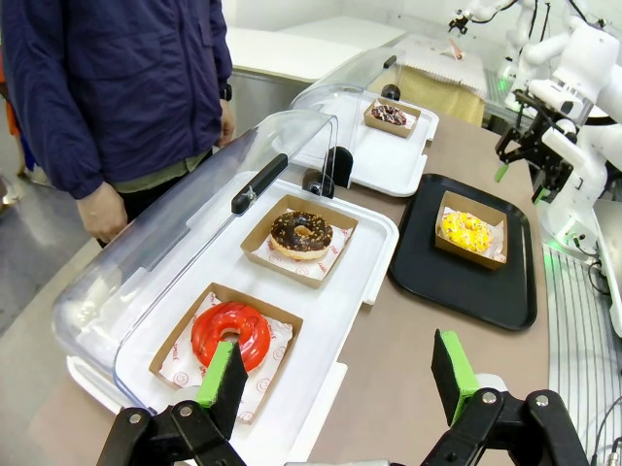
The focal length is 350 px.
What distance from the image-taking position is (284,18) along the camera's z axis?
71.12 inches

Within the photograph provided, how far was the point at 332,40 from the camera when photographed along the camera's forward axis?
161.2 cm

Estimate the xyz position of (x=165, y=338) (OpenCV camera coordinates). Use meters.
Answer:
(-0.182, 0.126, 0.406)

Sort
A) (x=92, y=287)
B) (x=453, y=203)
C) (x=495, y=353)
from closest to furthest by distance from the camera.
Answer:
(x=92, y=287) < (x=495, y=353) < (x=453, y=203)

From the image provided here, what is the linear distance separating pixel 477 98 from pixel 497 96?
9.90 inches

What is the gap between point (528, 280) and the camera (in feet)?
1.780

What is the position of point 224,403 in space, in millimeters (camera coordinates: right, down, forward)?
(-28, 55, 106)

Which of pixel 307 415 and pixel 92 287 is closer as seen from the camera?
pixel 92 287

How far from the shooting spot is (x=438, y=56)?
1682mm

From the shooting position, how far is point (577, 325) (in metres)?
0.651

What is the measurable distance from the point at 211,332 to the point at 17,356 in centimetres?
145.4

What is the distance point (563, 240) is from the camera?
0.830m

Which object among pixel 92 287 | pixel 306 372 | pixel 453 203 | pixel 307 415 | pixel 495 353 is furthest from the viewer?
pixel 453 203

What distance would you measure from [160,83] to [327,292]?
16.91 inches

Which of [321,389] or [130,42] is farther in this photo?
[130,42]

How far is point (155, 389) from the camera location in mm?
355

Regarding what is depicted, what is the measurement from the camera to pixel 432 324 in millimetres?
466

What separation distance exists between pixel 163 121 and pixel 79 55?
19.4 cm

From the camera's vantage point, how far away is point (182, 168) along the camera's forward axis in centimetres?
65.6

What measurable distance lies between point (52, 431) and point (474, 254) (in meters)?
0.668

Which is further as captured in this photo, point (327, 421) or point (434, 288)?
point (434, 288)

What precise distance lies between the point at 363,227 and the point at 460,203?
22.5cm

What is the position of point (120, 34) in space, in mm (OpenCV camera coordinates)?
(-291, -313, 420)
